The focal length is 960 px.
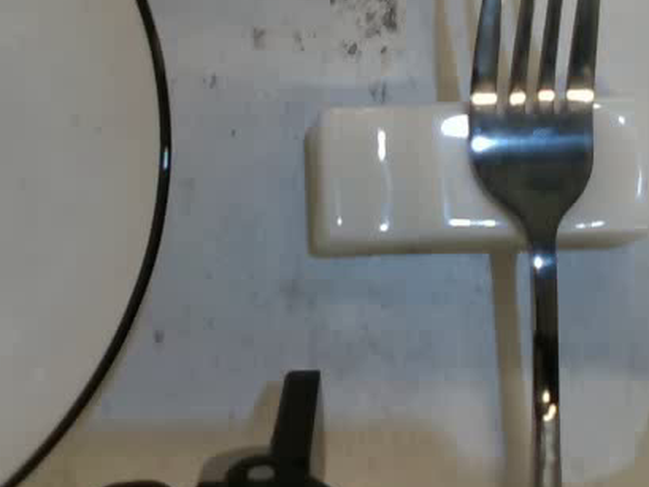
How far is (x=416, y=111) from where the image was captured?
0.681 ft

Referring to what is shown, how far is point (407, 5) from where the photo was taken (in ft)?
0.73

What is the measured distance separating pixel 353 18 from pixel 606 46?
2.36 inches

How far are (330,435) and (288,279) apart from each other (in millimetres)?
36

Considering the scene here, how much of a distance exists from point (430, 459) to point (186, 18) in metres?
0.12

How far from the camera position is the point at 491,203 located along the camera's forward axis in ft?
0.68

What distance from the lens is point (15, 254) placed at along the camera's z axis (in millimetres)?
210

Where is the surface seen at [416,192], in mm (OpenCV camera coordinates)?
(20, -11, 206)

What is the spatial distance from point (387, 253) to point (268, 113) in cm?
4.3

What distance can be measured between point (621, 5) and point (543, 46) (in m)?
0.03

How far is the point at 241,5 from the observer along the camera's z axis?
222 millimetres

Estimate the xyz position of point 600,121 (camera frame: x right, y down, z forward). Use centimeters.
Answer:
(6.1, -2.7, 20.9)

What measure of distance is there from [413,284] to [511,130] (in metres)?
0.04

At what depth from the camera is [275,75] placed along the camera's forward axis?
220 millimetres

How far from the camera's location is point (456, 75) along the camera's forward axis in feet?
0.73

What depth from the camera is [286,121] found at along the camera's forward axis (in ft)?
0.72

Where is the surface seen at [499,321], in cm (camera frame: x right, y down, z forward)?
(4.0, 1.8, 21.8)

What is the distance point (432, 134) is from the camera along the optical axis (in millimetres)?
207
